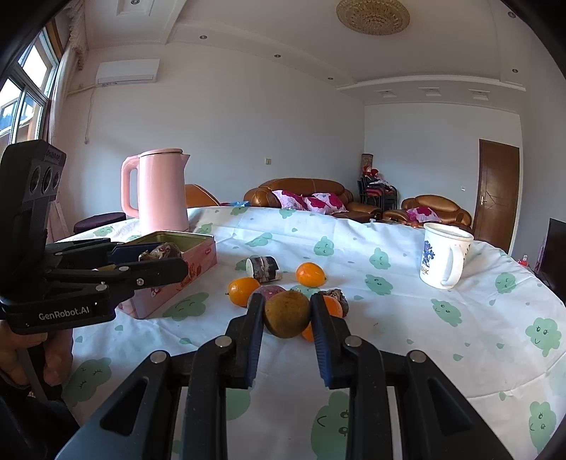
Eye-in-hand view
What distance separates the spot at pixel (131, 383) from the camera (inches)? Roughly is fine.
Maybe 2 inches.
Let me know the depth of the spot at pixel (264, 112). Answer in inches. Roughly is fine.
Roughly 109 inches.
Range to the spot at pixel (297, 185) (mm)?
Around 3163 millimetres.
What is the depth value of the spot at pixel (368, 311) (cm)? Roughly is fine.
I'd say 25 centimetres.
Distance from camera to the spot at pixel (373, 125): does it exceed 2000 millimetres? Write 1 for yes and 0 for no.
1
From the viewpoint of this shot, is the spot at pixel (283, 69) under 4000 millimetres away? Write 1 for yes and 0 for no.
1
